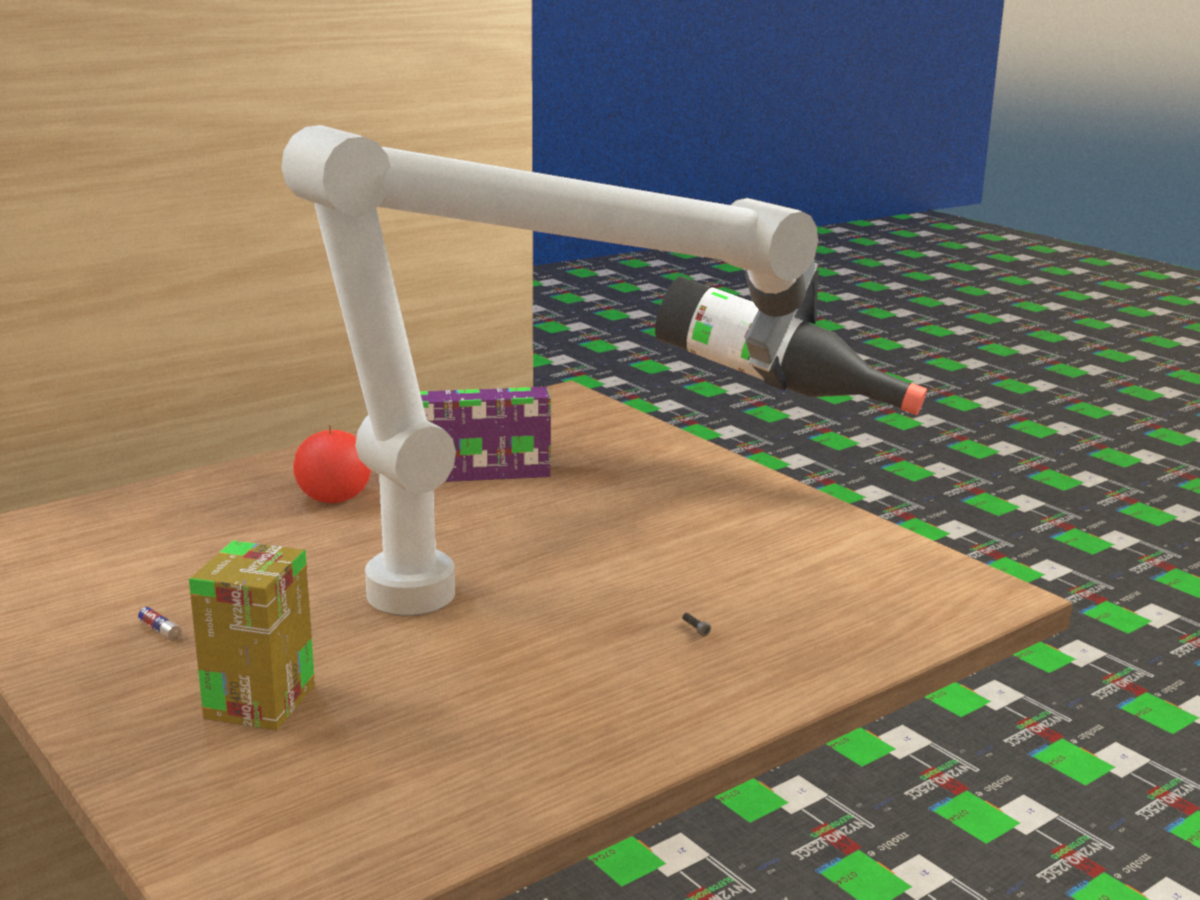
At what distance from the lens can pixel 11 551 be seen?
1395mm

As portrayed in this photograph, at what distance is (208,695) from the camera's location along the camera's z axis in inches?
43.68

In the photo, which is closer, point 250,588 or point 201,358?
point 250,588

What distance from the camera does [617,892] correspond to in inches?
78.77

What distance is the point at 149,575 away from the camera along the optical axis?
1.351 m

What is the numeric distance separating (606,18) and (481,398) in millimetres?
3896

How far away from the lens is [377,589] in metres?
1.278

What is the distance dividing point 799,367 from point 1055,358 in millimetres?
3052

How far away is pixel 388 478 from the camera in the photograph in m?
1.250

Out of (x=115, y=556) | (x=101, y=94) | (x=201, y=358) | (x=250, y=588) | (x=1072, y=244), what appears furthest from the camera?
(x=1072, y=244)

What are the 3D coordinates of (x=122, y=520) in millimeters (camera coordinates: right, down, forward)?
(-494, 73, 1466)

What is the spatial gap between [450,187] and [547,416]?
454 millimetres

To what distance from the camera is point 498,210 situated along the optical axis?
1168mm

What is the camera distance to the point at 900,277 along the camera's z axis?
17.123ft

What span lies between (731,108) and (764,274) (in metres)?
4.455

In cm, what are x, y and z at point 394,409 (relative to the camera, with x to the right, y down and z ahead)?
(-17.6, -3.5, 121.6)

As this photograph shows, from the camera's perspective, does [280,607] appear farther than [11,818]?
No
